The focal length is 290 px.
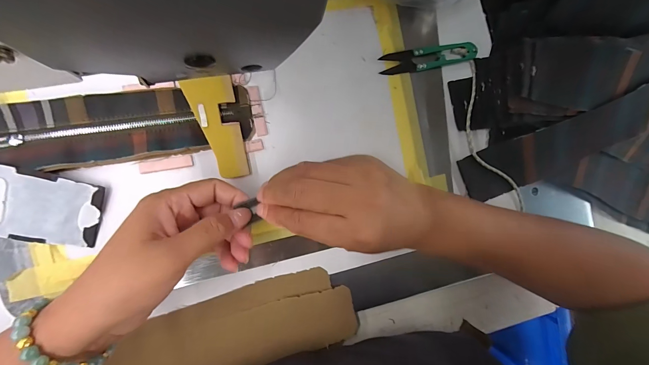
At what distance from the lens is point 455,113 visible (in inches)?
11.83

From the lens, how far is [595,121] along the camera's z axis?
0.285 m

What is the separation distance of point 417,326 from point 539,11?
1.103 ft

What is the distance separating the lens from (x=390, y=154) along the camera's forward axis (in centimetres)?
29.0

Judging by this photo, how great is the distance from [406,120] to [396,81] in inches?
1.60

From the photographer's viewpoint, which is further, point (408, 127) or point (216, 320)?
point (408, 127)

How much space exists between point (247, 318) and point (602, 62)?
1.339 feet

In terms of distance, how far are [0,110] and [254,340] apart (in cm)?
27.7

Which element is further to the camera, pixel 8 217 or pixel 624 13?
pixel 624 13

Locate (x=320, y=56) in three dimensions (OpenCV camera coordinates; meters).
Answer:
(-0.004, -0.121, 0.275)

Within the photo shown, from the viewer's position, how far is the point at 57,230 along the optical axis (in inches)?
9.29

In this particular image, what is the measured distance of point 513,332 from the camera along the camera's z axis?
1.540 ft

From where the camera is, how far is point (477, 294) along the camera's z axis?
0.316 metres

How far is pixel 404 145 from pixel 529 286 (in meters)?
0.172

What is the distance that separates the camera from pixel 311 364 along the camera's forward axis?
0.739 ft

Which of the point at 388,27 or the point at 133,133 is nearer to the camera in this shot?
the point at 133,133

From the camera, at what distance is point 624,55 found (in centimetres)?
26.7

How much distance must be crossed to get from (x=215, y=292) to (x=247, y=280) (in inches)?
1.16

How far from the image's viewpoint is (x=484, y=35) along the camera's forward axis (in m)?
0.306

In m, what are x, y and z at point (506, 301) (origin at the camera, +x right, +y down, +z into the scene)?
(0.210, 0.137, 0.330)

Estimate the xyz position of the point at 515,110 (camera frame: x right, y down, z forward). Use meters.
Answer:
(0.182, -0.069, 0.272)
